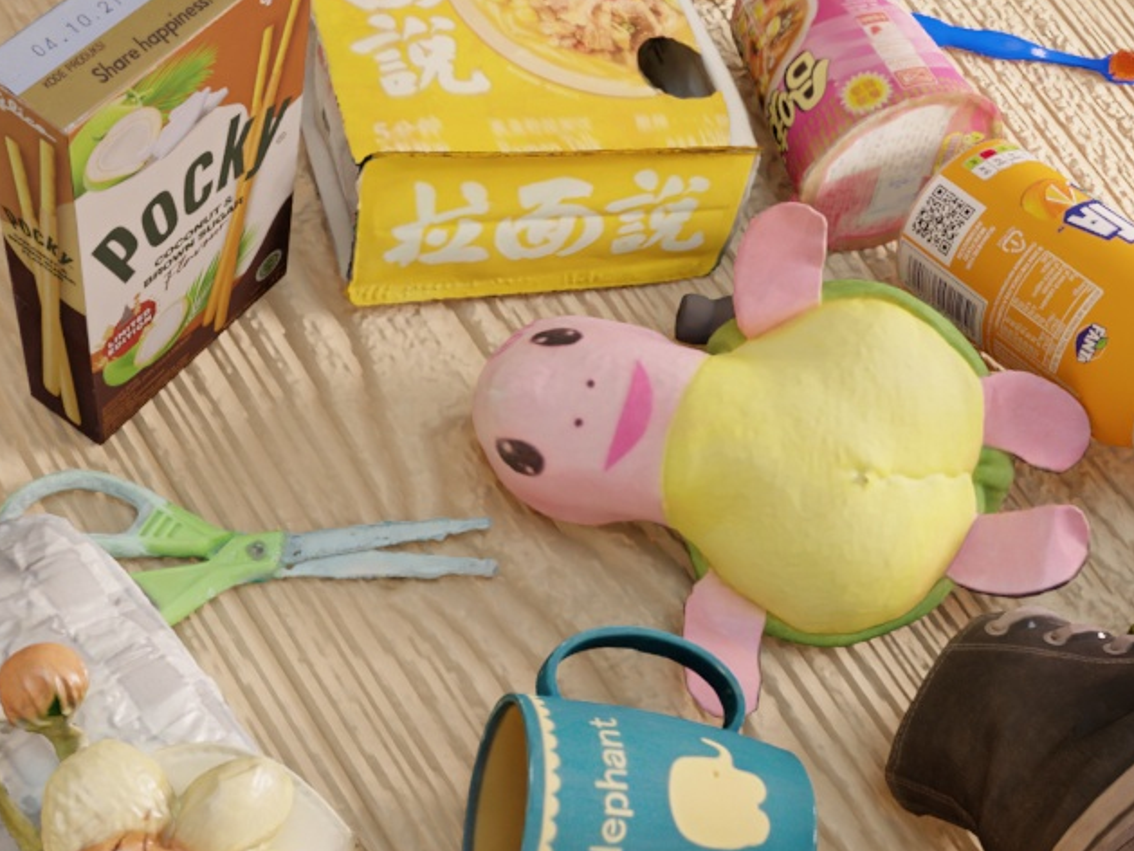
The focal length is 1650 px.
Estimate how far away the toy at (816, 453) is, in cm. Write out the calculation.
Edges: (477, 387), (1086, 557)
Physical size ≈ 23.9 cm
Apparent size = √((1086 − 477)² + (557 − 387)²) = 632 px
Distance = focal length × physical size ÷ apparent size = 1650 × 23.9 ÷ 632 = 62.4 cm
